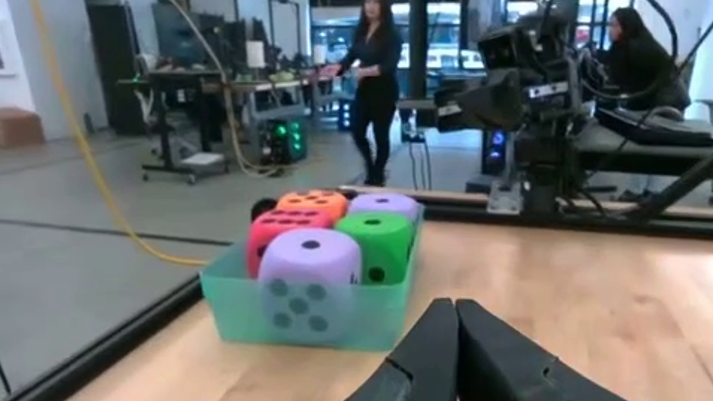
Tell me how far into the scene the spot at [175, 253] sits, measured from the camera. [cm] -> 281.8 cm.
distance from camera to the spot at [443, 279] in cm? -> 55.2 cm.
Estimate depth: the spot at [576, 184]. [cm] -> 70.5 cm.
With the spot at [144, 355] as zero, what's the depth of the spot at [564, 163] in cm? -> 26.1 cm.
the depth at the spot at [35, 74] in cm? -> 565.1 cm.
Let me know the depth of the spot at [428, 286]. [cm] -> 53.7 cm.
